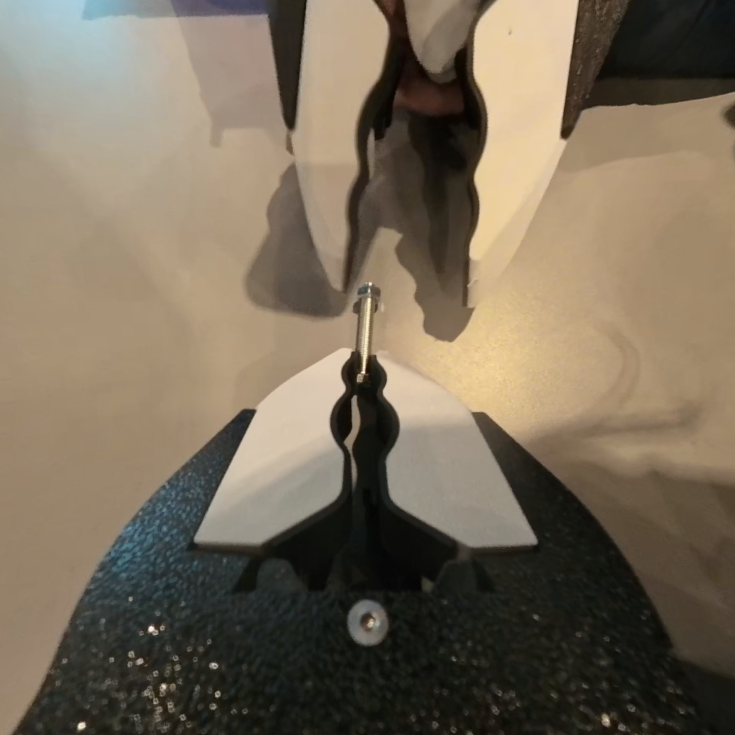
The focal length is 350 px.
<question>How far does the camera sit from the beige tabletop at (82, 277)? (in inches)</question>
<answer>6.5 in</answer>
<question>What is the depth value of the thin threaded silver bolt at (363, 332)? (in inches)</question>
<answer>5.7 in</answer>
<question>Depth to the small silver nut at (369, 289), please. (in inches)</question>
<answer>6.1 in</answer>
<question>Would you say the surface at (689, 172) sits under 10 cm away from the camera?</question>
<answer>no</answer>
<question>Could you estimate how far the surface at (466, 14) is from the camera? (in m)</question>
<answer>0.122 m</answer>
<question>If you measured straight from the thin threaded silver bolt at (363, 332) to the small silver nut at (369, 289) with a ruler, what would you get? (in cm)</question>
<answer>2.2 cm</answer>
